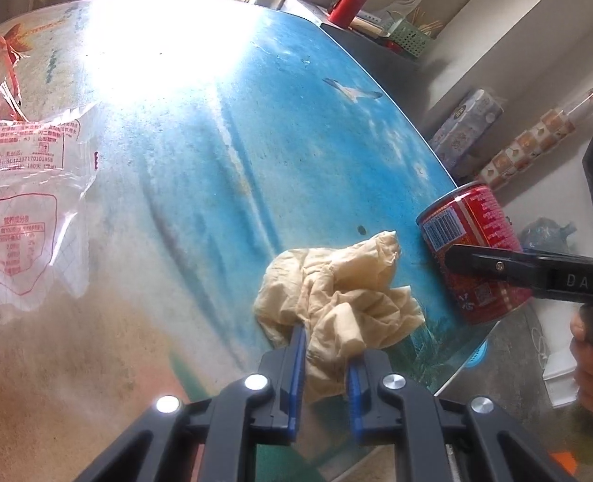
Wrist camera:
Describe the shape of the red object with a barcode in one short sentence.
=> It is a cylinder.
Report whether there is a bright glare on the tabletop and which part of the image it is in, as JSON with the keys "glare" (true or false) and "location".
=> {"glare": true, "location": "top left"}
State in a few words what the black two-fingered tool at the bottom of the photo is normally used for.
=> Gripping and picking up objects
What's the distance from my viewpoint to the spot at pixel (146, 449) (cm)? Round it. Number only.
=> 5
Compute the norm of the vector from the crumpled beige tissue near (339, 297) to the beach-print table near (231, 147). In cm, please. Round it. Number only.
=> 12
